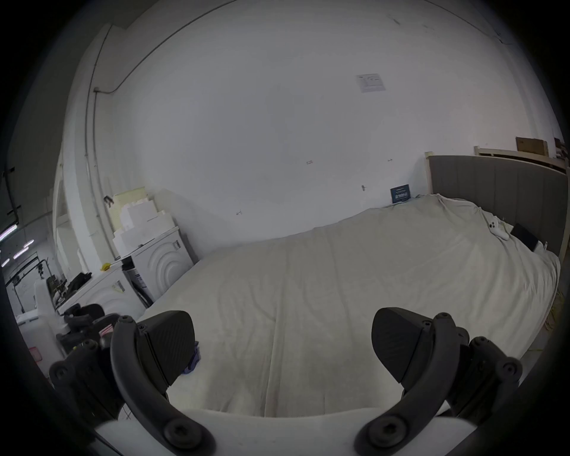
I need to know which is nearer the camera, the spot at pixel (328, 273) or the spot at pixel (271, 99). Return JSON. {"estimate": "spot at pixel (328, 273)"}
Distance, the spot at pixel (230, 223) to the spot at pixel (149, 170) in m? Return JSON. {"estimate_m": 1.096}
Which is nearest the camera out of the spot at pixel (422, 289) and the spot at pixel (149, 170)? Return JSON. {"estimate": "spot at pixel (422, 289)"}
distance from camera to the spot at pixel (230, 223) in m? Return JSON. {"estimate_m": 1.380}
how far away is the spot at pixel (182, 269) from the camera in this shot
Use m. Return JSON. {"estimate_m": 1.259}
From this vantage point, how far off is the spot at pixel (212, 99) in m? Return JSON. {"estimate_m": 1.054}
